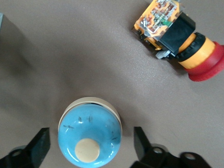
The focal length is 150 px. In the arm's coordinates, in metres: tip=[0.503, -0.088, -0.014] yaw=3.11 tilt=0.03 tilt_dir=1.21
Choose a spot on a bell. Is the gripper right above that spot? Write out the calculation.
Bell: at (89, 135)
Spot straight below the gripper: (91, 130)
Offset right in the picture ≈ 0.001 m
Offset up in the picture ≈ 0.018 m (measured in the arm's xy plane; from this camera angle, the point appears below the landing spot)
Picture right, in the arm's axes = (cos(yaw), sin(yaw)) = (cos(3.11), sin(3.11)) = (-1.000, 0.032)
Picture up, in the arm's axes = (-sin(yaw), cos(yaw)) = (-0.032, -1.000)
Move = offset right * picture right + offset up * picture up = 0.001 * (-1.000, 0.032) + 0.018 * (-0.032, -1.000) = (-0.002, -0.018) m
Target = tip + move = (0.503, -0.088) + (-0.002, -0.018) = (0.501, -0.106) m
Distance to move = sqrt((-0.002)^2 + (-0.018)^2) = 0.018 m
Lined up (within 0.02 m)? 0.018 < 0.02, so yes
